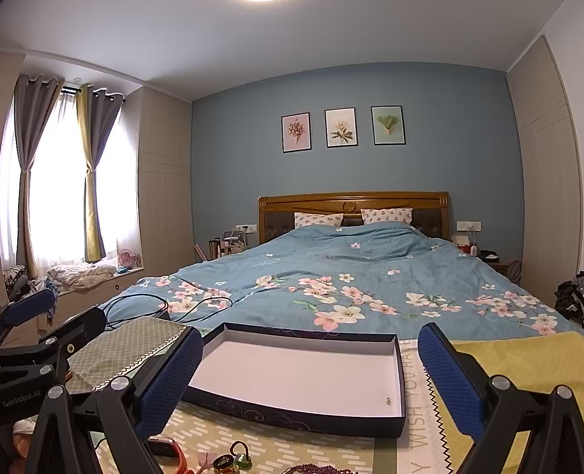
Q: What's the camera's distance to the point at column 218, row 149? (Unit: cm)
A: approximately 287.7cm
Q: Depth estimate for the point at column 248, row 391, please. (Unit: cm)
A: approximately 29.6cm
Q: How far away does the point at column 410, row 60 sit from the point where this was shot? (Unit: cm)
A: approximately 204.1cm
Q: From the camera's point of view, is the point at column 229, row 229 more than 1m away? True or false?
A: true
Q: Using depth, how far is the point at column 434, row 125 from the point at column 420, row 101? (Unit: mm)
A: approximately 276mm
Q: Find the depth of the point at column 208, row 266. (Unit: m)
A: approximately 1.426m
